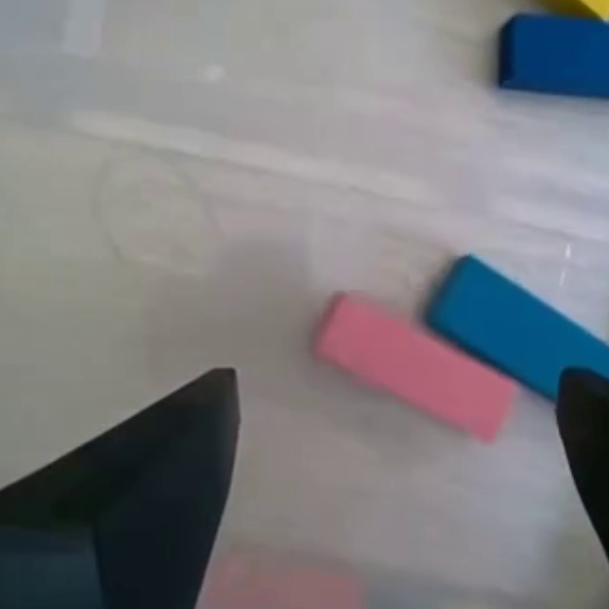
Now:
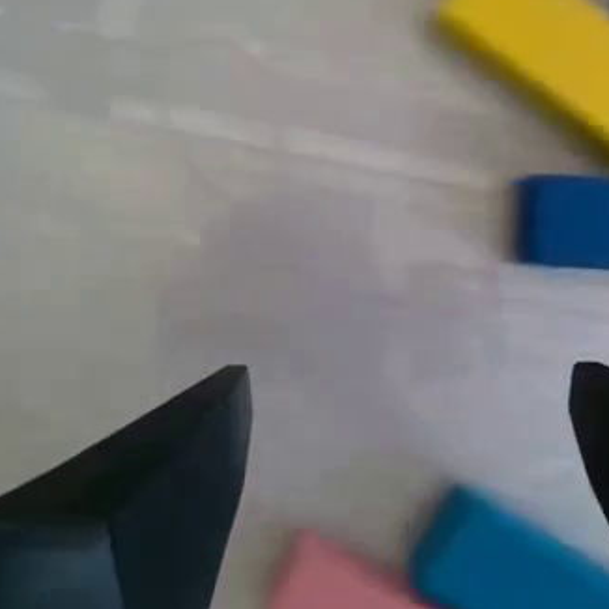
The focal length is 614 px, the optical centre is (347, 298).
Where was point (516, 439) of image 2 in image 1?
[500, 226]
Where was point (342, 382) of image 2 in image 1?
[370, 177]
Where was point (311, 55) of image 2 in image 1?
out of view
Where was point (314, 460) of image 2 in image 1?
[348, 238]
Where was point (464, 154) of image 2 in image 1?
[458, 8]
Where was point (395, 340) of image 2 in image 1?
[409, 146]
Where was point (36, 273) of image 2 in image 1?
[136, 85]
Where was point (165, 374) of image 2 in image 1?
[234, 167]
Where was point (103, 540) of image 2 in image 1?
on the gripper
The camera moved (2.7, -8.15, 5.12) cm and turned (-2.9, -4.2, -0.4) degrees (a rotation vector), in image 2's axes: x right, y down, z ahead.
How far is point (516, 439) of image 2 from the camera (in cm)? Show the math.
Match in image 1: (500, 226)
Lens distortion: small
With the camera's turn undone = (500, 226) rotated by (2.9, 4.2, 0.4) degrees = (551, 194)
Parallax in y = 194 − 439 = -245 px
Pixels from centre = 194 − 298 = -104 px
Depth = (focal length × move down − pixels from centre × move ahead) ÷ parallax = (614 × (-8.15) − (-104) × 5.12) ÷ (-245) = (-5004.1 − (-532.48)) ÷ (-245) = -4471.62 ÷ (-245) = 18.3 cm
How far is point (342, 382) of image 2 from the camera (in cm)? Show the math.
Match in image 1: (370, 177)
Lens distortion: small
With the camera's turn undone = (370, 177) rotated by (2.9, 4.2, 0.4) degrees = (417, 144)
Parallax in y = 144 − 382 = -238 px
Pixels from centre = 144 − 298 = -154 px
Depth = (focal length × move down − pixels from centre × move ahead) ÷ parallax = (614 × (-8.15) − (-154) × 5.12) ÷ (-238) = (-5004.1 − (-788.48)) ÷ (-238) = -4215.62 ÷ (-238) = 17.7 cm
